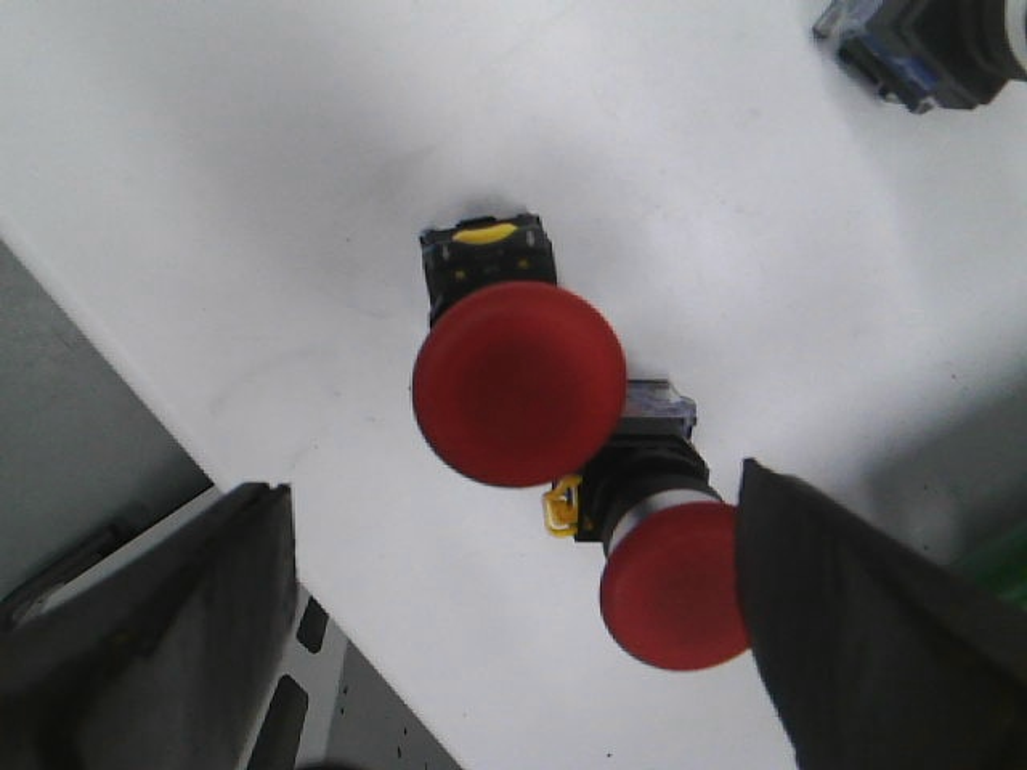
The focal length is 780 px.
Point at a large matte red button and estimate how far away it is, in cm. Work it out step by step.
Location: (519, 369)
Opposite edges: (413, 384), (625, 384)
Apparent size = 625 - 413 = 212 px
Actual size ≈ 3.8 cm
Distance from the camera = focal length · actual size / apparent size = 780 · 3.8 / 212 = 14.0 cm
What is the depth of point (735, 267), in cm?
21.5
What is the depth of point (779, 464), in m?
0.24
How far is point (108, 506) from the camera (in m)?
1.00
